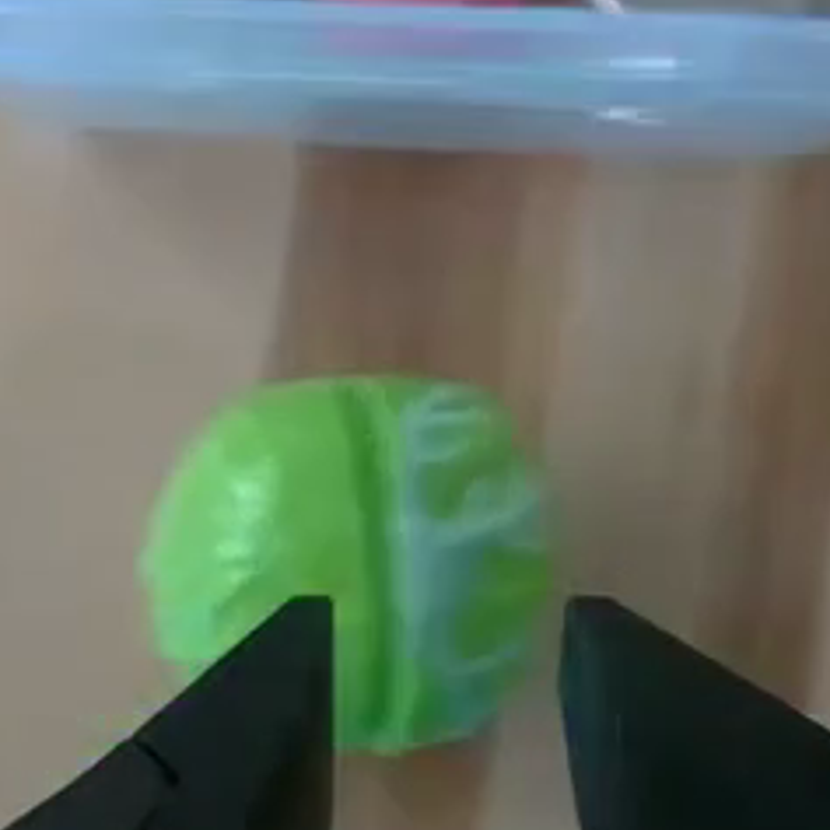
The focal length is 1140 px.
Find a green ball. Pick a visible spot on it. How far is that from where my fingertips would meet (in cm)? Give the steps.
Where the fingertips would meet: at (472, 658), depth ~ 11.0 cm
Green ball: at (351, 495), depth ~ 13.6 cm
Forward = object depth - fingertip depth = 13.6 - 11.0 = 2.6 cm
Right of the fingertips ~ -1.2 cm
Down from the fingertips ~ -1.5 cm
Total distance = sqrt(forward**2 + right**2 + down**2) = sqrt(2.6**2 + (-1.2)**2 + (-1.5)**2) = 3.2 cm
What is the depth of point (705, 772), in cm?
7.3
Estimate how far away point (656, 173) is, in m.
0.17
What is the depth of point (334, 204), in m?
0.18
